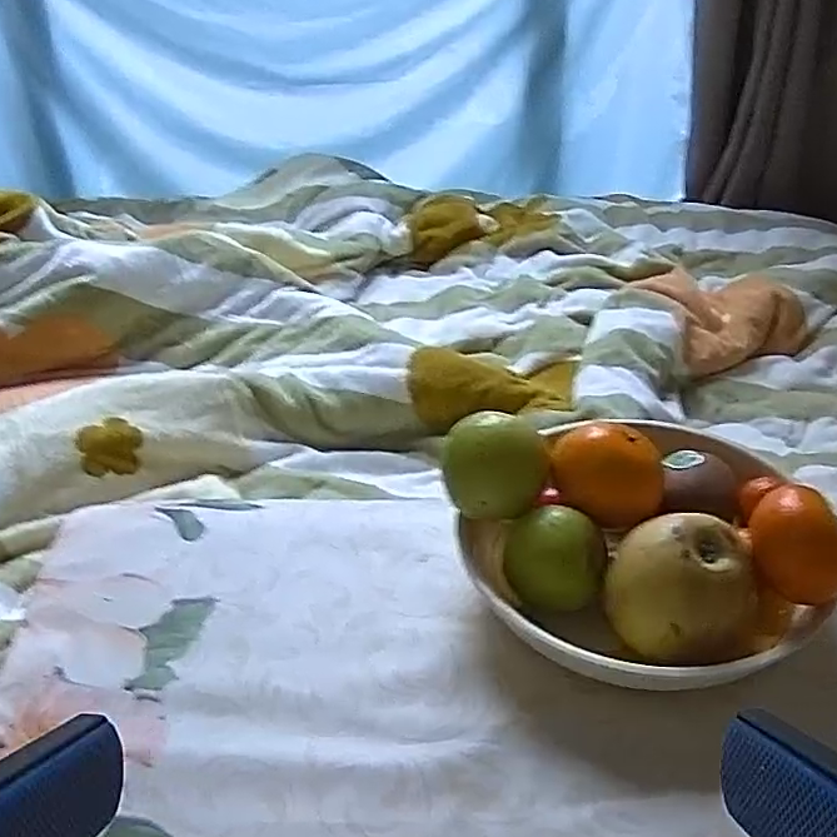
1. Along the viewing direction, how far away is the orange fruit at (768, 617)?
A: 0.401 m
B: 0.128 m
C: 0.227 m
A: 0.401 m
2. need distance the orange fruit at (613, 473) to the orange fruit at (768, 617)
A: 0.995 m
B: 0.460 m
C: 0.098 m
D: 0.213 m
C: 0.098 m
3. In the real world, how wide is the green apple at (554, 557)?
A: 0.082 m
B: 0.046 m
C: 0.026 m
B: 0.046 m
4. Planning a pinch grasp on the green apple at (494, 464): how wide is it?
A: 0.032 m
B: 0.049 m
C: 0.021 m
B: 0.049 m
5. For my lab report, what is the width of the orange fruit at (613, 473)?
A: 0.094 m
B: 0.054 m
B: 0.054 m
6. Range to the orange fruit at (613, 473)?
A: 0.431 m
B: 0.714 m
A: 0.431 m
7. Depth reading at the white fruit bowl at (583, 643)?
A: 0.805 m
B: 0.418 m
B: 0.418 m
